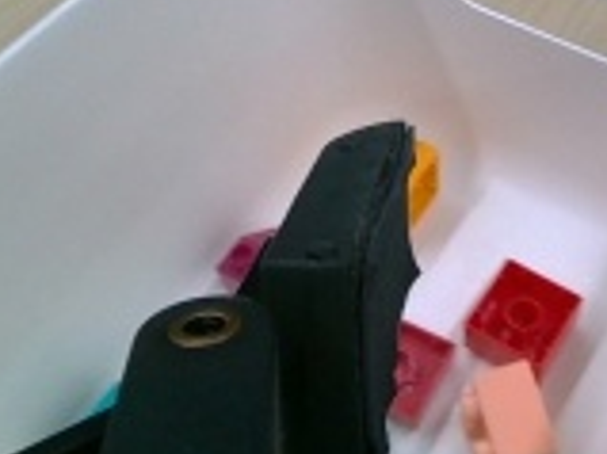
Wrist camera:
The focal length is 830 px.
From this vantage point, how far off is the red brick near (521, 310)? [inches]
Close to 11.4in.
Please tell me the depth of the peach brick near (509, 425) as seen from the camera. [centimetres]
That's 26.1cm.
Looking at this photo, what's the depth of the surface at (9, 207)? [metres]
That's 0.237m.
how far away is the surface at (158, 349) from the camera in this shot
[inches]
Its depth is about 2.9in.
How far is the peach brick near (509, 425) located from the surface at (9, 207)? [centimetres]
It comes to 15.7cm.
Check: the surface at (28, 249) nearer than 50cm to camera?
Yes.
